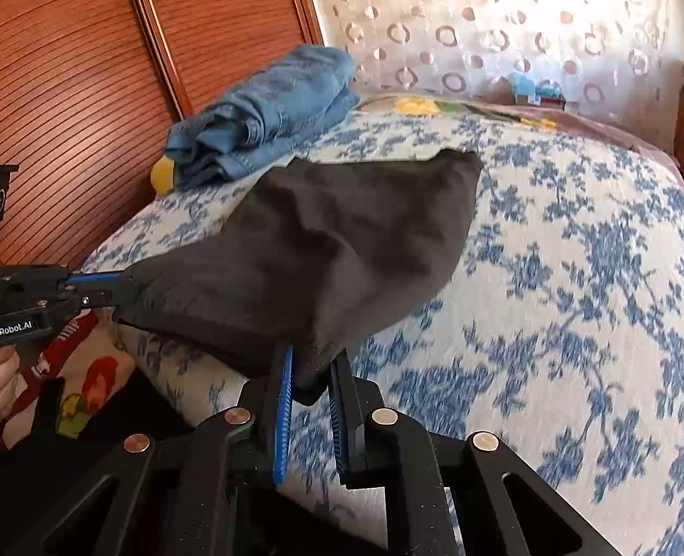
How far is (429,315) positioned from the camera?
7.78 inches

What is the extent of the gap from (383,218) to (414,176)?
0.068 meters

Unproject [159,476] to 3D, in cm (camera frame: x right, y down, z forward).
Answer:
(-4.0, 4.6, 5.8)

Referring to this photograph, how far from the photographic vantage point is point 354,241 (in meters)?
0.229

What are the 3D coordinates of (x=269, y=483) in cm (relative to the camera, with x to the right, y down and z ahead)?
(-1.5, 4.7, 6.4)

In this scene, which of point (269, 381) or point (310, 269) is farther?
point (310, 269)

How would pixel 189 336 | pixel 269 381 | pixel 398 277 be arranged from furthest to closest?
pixel 398 277, pixel 189 336, pixel 269 381

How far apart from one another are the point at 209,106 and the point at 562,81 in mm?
2047

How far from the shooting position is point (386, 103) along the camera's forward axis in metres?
1.323

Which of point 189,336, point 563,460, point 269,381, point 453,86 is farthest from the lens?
point 453,86

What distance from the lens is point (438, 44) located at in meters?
1.644

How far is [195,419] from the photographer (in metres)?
0.178

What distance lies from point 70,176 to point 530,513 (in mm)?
954

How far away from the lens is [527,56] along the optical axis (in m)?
1.414

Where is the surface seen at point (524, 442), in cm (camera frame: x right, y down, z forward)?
(9.1, 8.0, 13.0)

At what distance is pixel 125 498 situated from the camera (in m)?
0.044

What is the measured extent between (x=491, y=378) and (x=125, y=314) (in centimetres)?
22.6

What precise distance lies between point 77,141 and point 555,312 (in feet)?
3.158

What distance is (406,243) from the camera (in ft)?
0.704

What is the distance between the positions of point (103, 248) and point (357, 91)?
2303 millimetres

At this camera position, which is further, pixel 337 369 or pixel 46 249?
pixel 46 249

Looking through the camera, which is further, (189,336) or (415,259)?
(415,259)

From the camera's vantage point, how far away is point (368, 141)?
40.9cm
